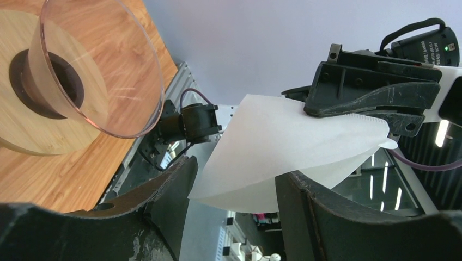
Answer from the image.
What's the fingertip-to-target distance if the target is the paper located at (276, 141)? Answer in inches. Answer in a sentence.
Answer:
The Euclidean distance from the gripper fingertips to the paper is 1.2 in.
